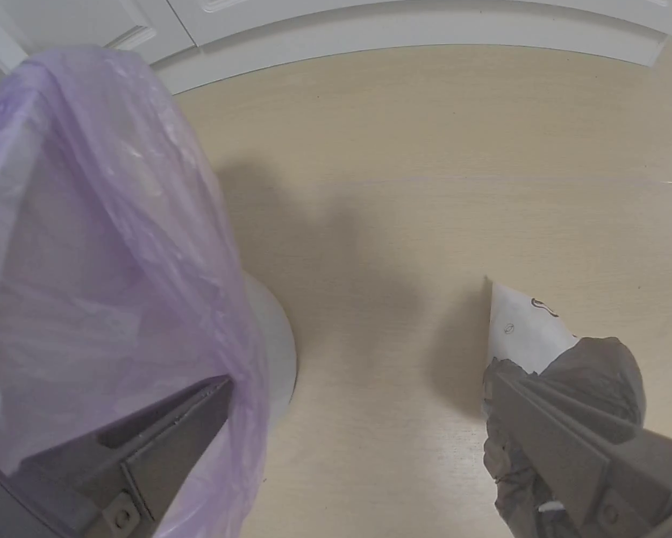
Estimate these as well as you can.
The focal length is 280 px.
the spot at 238,183 observed depth (inches): 13.3
the spot at 244,238 z distance from camera (inches): 12.2
the spot at 598,217 / the spot at 415,158 distance (inches): 8.3
depth at the spot at 415,158 (inches): 11.2
d(the spot at 358,440, the spot at 244,238) (inches): 9.3
the spot at 381,20 camera distance (inches): 12.0
